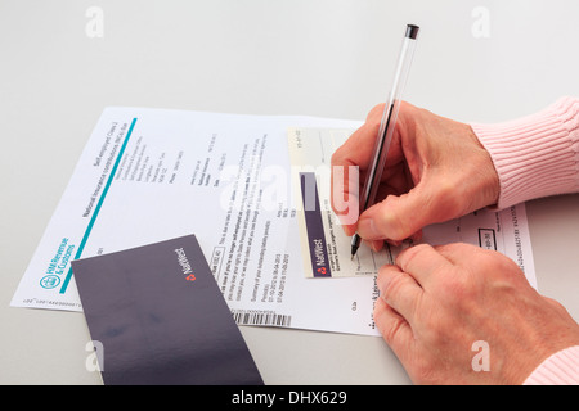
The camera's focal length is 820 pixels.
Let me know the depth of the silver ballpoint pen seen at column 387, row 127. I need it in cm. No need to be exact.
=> 47 cm.
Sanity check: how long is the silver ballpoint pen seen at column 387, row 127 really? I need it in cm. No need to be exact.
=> 14 cm or so.
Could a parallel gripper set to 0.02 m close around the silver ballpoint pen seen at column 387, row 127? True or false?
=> true
